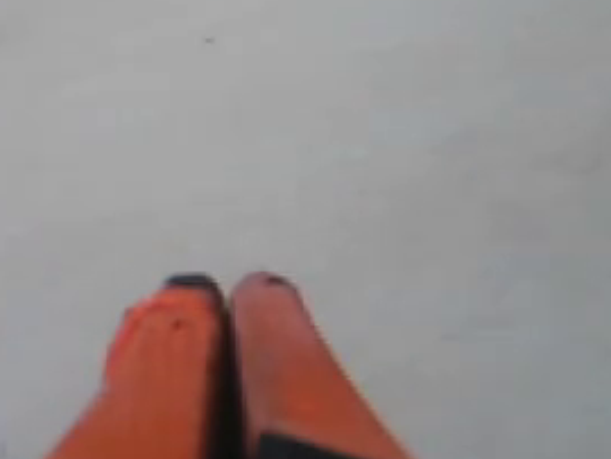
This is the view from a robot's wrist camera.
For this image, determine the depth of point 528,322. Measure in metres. Point 528,322 sits about 0.395 metres away.
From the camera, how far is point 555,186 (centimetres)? Looks like 42.8 centimetres.
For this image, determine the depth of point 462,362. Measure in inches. Depth: 15.2 inches.
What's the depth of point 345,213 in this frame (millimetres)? Roughly 427 millimetres from the viewpoint.
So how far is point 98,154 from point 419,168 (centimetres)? 13.0 centimetres or so.
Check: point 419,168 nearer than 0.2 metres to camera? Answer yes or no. no
